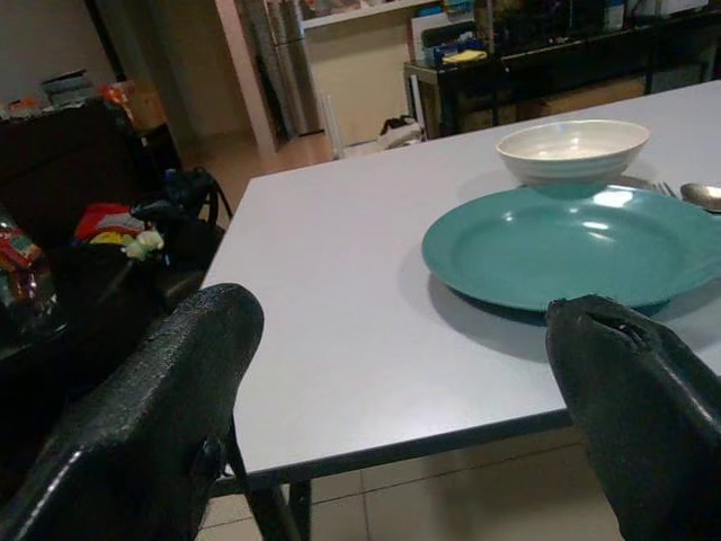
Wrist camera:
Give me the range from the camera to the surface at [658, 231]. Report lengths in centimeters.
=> 37.0 cm.
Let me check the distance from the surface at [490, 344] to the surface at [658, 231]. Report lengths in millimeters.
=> 177 mm.
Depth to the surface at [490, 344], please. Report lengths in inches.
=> 12.7 in.
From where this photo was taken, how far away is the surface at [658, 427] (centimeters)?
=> 6.7 cm.
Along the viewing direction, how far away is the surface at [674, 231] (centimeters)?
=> 36.1 cm.
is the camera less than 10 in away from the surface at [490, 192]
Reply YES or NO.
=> NO.
